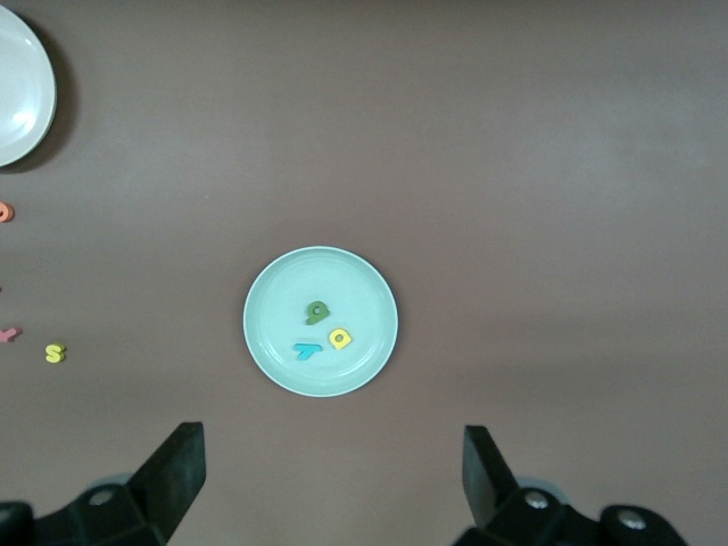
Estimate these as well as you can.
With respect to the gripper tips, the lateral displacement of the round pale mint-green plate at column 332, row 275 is 3 cm left.
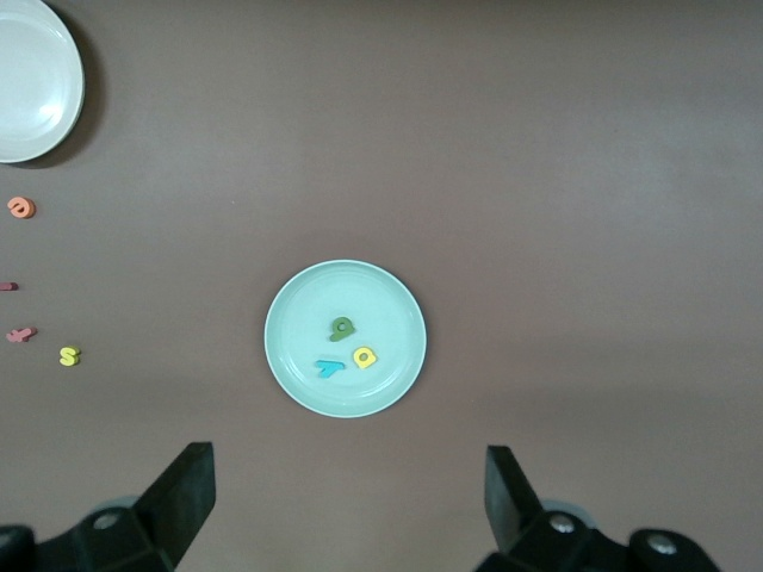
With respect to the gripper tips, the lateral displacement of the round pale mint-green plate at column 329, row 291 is 5 cm left.
